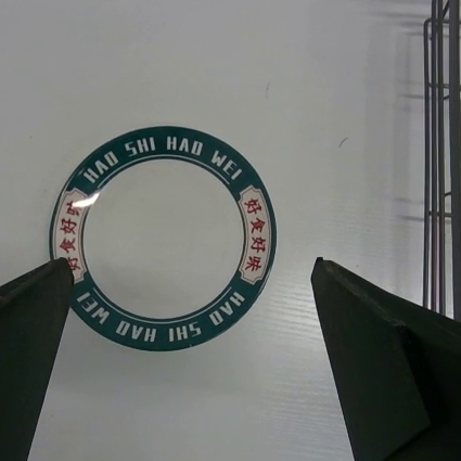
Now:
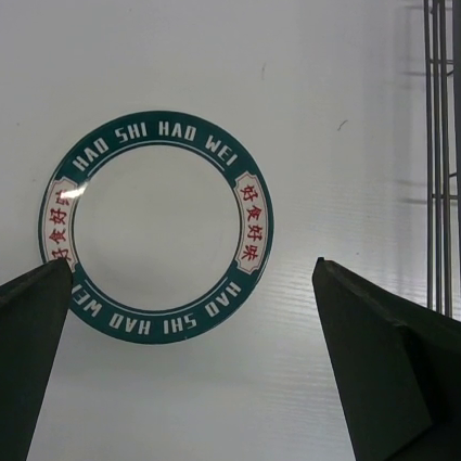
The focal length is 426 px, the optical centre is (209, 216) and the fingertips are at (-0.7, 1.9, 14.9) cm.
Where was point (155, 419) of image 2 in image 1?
[159, 425]
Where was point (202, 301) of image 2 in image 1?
[206, 309]
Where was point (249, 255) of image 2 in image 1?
[253, 266]
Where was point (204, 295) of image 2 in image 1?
[208, 304]
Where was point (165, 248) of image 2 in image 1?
[171, 259]
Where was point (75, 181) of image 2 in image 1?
[85, 192]
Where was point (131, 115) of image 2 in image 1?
[141, 130]
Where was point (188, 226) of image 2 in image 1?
[193, 237]
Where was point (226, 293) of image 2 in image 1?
[230, 302]
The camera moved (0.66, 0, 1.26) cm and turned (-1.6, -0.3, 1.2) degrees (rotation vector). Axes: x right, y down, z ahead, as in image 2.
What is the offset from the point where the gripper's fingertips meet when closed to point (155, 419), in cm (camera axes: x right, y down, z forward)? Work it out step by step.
In image 1: (159, 425)
Lens distortion: small
Without the rotation = (159, 425) rotated by (1.6, 0.3, -1.2) degrees = (166, 411)
Disparity in x = 166 - 155 = 11 px
Pixels from centre = 166 - 209 = -43 px
Depth = (focal length · move right - pixels from centre · move ahead) / disparity = (426 · 0.66 - (-43) · 1.26) / 11 = (281.16 - (-54.18)) / 11 = 335.34 / 11 = 30.5 cm
Right of the camera = (x - centre x) · depth / focal length = (155 - 209) · 30.5 / 426 = -3.9 cm
Down from the camera = (y - centre y) · depth / focal length = (419 - 216) · 30.5 / 426 = 14.5 cm
From the fingertips = (right, down, depth) - fingertips = (-3.9, 14.5, 30.5) - (-0.7, 1.9, 14.9) = (-3.2, 12.6, 15.6) cm
Between the fingers? no
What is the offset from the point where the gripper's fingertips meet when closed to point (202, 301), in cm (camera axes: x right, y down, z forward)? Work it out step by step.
In image 1: (206, 309)
Lens distortion: small
Without the rotation = (206, 309) rotated by (1.6, 0.3, -1.2) degrees = (210, 297)
Disparity in x = 210 - 202 = 8 px, too small to triangulate
Estimated depth ≈ 32.2 cm
Right of the camera = (x - centre x) · depth / focal length = (202 - 209) · 32.2 / 426 = -0.5 cm
Down from the camera = (y - centre y) · depth / focal length = (301 - 216) · 32.2 / 426 = 6.4 cm
From the fingertips = (right, down, depth) - fingertips = (-0.5, 6.4, 32.2) - (-0.7, 1.9, 14.9) = (0.2, 4.5, 17.3) cm
Between the fingers? no
